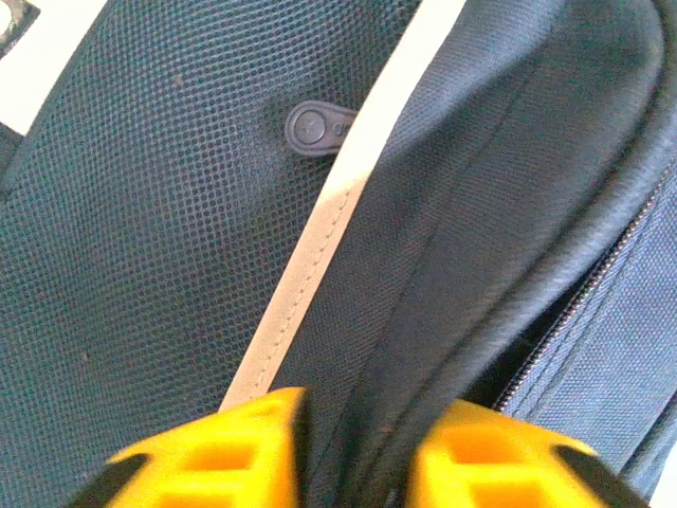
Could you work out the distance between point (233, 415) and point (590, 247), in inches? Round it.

About 3 inches apart.

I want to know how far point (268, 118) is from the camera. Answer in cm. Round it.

The camera is 11 centimeters from point (268, 118).

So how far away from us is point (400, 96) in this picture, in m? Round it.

About 0.10 meters from the camera.

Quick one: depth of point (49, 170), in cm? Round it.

About 12 centimeters.

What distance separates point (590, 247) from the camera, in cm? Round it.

Approximately 7 centimeters.

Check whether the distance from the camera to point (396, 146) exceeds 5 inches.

no

